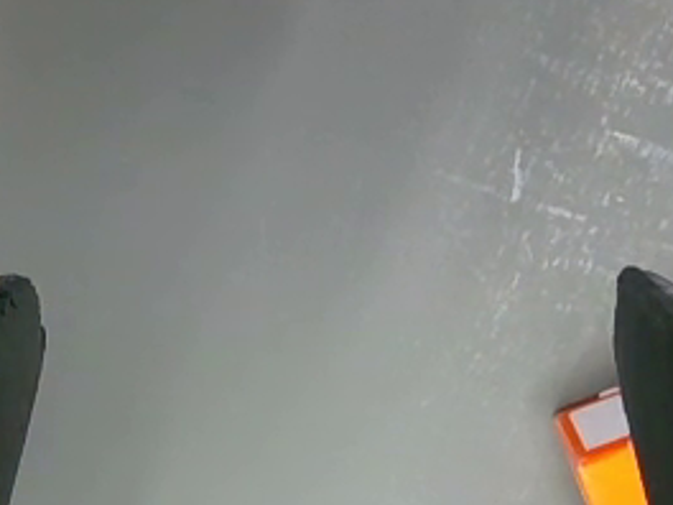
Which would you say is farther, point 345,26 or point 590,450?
point 590,450

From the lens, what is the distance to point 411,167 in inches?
10.00

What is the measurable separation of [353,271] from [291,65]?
0.190 ft

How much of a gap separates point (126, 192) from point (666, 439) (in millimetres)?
160

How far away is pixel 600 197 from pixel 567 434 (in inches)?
2.61

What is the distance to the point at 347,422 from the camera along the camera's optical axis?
0.283m

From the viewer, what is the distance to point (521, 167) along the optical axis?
256mm

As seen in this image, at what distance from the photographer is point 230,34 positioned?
0.237 meters

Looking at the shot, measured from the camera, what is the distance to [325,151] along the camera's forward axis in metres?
0.251

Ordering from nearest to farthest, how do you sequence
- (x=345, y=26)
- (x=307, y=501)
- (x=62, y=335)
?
(x=345, y=26) < (x=62, y=335) < (x=307, y=501)

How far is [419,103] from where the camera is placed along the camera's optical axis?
24.7 centimetres

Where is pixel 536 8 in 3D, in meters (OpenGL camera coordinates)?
(0.049, 0.059, -0.240)

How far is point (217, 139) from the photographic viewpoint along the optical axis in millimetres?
247

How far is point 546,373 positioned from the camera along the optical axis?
28.2 centimetres

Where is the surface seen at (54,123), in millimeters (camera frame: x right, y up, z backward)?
(-70, 32, -243)

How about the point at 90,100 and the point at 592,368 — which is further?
the point at 592,368

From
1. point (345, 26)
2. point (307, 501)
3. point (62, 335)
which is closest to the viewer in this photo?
point (345, 26)

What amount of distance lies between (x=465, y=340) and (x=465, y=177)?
0.047 meters

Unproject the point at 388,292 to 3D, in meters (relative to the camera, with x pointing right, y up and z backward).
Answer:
(0.014, -0.010, -0.268)

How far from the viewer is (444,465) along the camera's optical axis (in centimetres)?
29.1

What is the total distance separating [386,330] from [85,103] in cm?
9.9

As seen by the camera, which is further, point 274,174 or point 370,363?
point 370,363

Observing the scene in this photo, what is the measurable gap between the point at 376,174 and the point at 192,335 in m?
0.066
